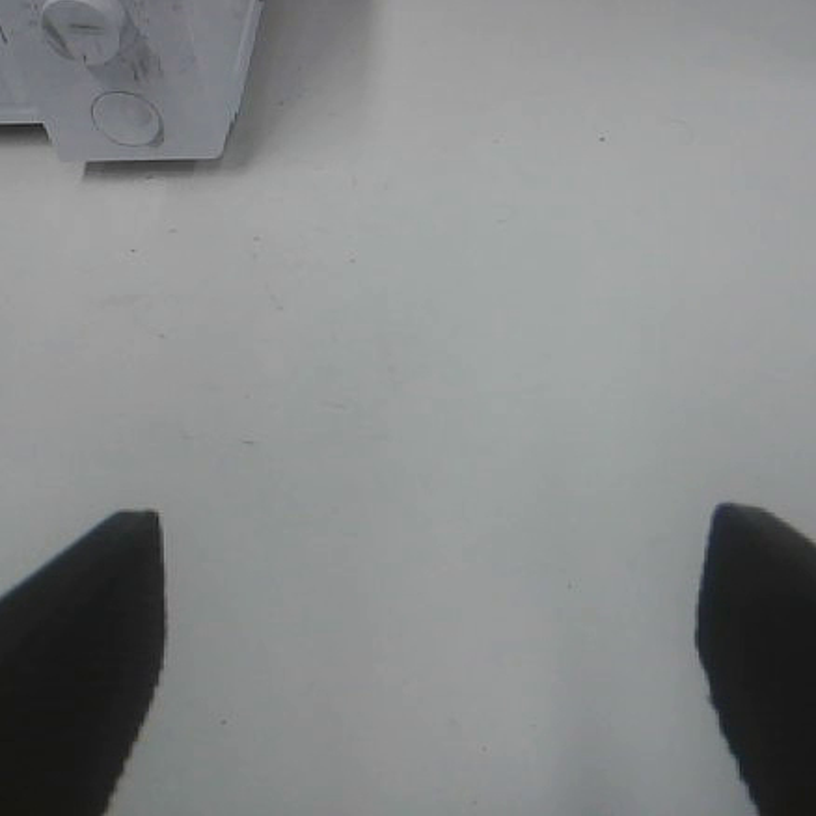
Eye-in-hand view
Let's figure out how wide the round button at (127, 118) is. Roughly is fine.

4 centimetres

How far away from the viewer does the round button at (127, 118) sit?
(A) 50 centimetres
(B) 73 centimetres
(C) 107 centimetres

(A)

